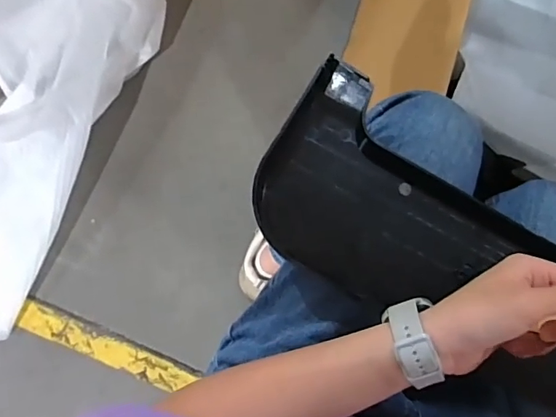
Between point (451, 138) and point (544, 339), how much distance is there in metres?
0.236

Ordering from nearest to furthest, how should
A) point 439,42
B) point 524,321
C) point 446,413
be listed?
point 524,321
point 446,413
point 439,42

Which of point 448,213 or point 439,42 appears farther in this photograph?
point 439,42

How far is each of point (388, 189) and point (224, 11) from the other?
649 millimetres

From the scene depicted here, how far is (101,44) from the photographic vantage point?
0.876 metres

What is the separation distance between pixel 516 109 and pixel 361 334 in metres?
0.487

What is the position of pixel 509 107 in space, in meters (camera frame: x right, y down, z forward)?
(0.333, -0.144, 0.656)

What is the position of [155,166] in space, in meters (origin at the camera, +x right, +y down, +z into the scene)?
(-0.211, -0.074, 0.937)

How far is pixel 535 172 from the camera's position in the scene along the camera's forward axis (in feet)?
1.906

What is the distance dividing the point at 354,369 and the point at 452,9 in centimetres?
53.4

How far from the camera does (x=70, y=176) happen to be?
889 mm

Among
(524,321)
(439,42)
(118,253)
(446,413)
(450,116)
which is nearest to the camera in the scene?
(524,321)

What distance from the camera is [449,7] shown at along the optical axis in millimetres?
655

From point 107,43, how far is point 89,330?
495 millimetres

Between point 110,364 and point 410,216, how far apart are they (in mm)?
671

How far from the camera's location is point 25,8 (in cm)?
97.1

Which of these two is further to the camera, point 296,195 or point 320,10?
point 320,10

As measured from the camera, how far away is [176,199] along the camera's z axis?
922mm

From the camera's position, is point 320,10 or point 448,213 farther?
point 320,10

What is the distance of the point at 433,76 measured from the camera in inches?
25.42

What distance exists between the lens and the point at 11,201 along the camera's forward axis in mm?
891

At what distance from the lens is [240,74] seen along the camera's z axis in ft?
3.045

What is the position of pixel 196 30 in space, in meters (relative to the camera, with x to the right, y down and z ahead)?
(-0.141, -0.330, 0.954)
